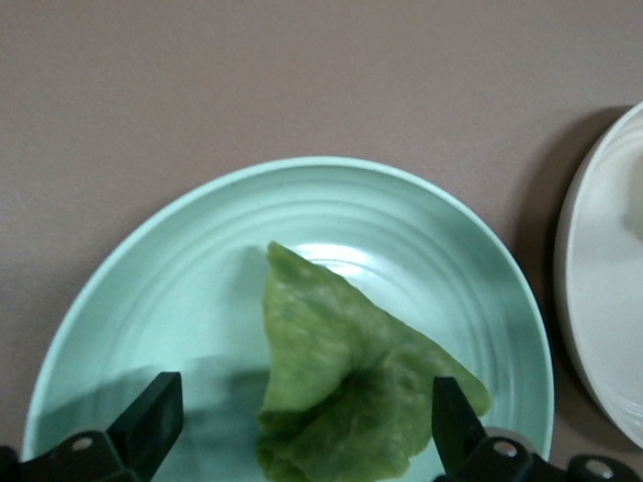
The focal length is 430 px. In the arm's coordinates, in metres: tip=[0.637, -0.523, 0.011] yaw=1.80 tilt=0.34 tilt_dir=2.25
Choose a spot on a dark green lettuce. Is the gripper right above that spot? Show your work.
Dark green lettuce: at (342, 407)
Going straight down, the gripper lands at: (308, 396)
Offset right in the picture: about 0.011 m
Offset up in the picture: about -0.002 m
Picture right, in the arm's axes = (cos(yaw), sin(yaw)) = (cos(1.80), sin(1.80)) = (-0.227, 0.974)
Picture up, in the arm's axes = (-sin(yaw), cos(yaw)) = (-0.974, -0.227)
Move = offset right * picture right + offset up * picture up = 0.011 * (-0.227, 0.974) + (-0.002) * (-0.974, -0.227) = (-0.001, 0.011) m
New position = tip + move = (0.637, -0.523) + (-0.001, 0.011) = (0.636, -0.512) m
Length of the move = sqrt((-0.001)^2 + 0.011^2) = 0.011 m
Lined up (within 0.02 m)? 0.011 < 0.02, so yes
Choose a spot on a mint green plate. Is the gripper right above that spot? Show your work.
Mint green plate: at (178, 286)
Going straight down, the gripper lands at: (308, 396)
Offset right in the picture: about -0.047 m
Offset up in the picture: about 0.044 m
Picture right, in the arm's axes = (cos(yaw), sin(yaw)) = (cos(1.80), sin(1.80)) = (-0.227, 0.974)
Picture up, in the arm's axes = (-sin(yaw), cos(yaw)) = (-0.974, -0.227)
Move = offset right * picture right + offset up * picture up = -0.047 * (-0.227, 0.974) + 0.044 * (-0.974, -0.227) = (-0.032, -0.056) m
New position = tip + move = (0.637, -0.523) + (-0.032, -0.056) = (0.605, -0.579) m
Length of the move = sqrt((-0.032)^2 + (-0.056)^2) = 0.064 m
Lined up (within 0.02 m)? 0.064 >= 0.02, so no
